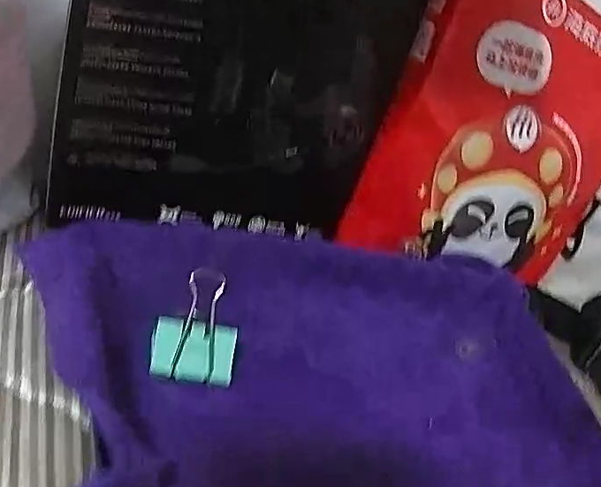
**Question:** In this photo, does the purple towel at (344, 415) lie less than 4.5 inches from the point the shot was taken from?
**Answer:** No.

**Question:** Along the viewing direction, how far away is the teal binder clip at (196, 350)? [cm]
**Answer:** Looks like 26 centimeters.

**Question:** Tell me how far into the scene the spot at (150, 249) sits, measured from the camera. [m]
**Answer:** 0.30 meters from the camera.

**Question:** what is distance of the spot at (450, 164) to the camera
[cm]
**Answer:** Looks like 39 centimeters.

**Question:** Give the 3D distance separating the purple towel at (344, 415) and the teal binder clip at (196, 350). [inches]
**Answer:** I get 3 inches.

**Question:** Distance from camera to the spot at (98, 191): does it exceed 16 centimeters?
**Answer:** Yes.

